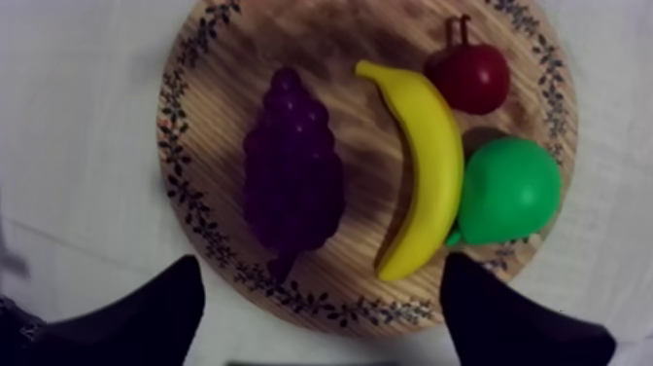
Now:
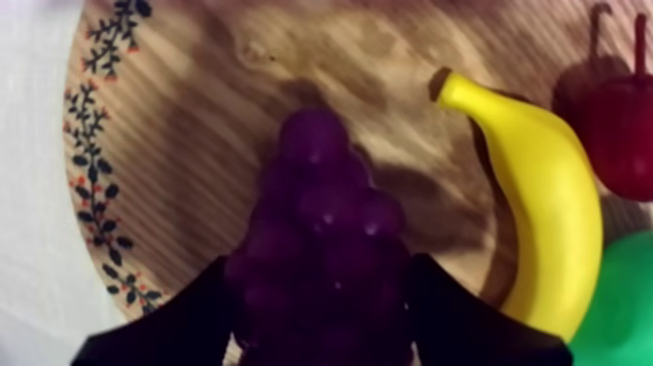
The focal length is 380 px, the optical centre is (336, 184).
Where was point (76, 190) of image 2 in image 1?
[160, 128]
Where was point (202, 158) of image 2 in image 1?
[238, 108]
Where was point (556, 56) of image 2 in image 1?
[423, 48]
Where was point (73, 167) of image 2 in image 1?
[161, 115]
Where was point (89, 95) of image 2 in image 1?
[178, 76]
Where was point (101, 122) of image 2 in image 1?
[183, 89]
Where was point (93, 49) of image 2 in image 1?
[184, 52]
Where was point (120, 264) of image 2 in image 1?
[180, 174]
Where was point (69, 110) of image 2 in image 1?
[165, 83]
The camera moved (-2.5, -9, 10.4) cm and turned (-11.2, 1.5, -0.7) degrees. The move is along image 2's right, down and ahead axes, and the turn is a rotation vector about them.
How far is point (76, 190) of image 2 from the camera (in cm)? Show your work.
In image 1: (160, 128)
Lens distortion: too large to triangulate
Estimated depth ~ 12.6 cm
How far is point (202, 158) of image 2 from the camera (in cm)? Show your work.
In image 1: (238, 108)
Lens distortion: too large to triangulate
Estimated depth ~ 12.6 cm
